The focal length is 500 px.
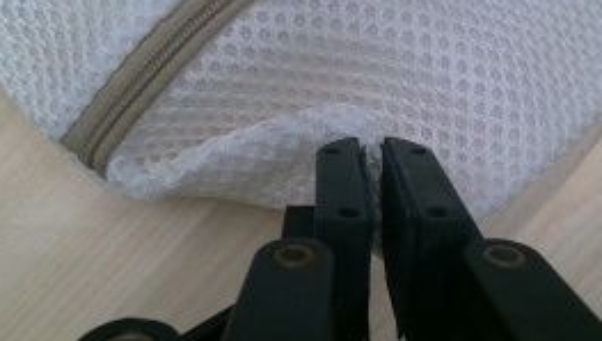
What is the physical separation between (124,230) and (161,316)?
0.03 meters

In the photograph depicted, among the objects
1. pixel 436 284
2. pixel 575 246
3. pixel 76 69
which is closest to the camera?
pixel 436 284

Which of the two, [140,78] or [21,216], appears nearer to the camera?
[140,78]

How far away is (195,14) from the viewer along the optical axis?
12.2 centimetres

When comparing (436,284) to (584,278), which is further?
(584,278)

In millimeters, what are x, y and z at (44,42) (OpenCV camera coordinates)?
(-57, -28, 115)

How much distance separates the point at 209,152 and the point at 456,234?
0.06 metres

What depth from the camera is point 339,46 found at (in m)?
0.12

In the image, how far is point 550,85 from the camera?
12.1 centimetres

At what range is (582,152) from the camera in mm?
135

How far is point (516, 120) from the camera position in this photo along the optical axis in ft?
0.38

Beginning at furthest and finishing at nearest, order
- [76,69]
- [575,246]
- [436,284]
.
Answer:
[575,246], [76,69], [436,284]

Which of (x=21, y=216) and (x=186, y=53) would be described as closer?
(x=186, y=53)

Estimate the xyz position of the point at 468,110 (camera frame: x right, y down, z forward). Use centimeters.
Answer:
(4.0, -1.4, 11.6)

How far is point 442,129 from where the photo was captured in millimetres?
116

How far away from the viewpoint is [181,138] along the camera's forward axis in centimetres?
11.7

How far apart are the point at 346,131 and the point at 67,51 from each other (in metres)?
0.06

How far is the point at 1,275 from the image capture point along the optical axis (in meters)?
0.14

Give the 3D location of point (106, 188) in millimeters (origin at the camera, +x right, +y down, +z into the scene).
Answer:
(-53, 5, 141)

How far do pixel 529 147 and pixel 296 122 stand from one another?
0.188ft

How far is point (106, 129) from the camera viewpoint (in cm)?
11.0

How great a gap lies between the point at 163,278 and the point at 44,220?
3.7cm

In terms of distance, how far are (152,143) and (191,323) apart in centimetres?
5.3
